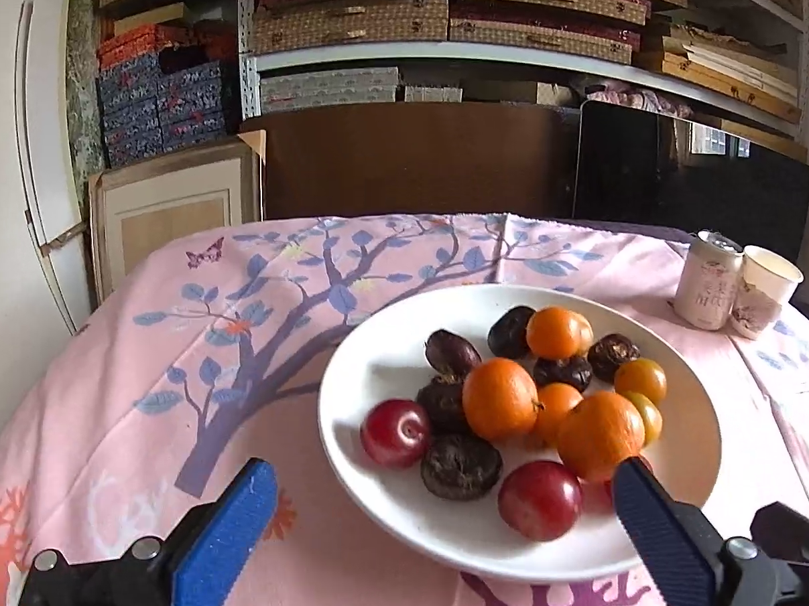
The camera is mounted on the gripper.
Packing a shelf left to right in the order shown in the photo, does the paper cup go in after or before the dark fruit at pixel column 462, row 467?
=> after
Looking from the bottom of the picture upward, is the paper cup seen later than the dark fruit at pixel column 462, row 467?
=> yes
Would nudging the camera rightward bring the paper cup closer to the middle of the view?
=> yes
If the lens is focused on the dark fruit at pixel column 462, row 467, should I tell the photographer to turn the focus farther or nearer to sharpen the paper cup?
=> farther
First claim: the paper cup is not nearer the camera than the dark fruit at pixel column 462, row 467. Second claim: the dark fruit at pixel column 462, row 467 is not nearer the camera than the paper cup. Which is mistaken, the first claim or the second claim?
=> the second claim
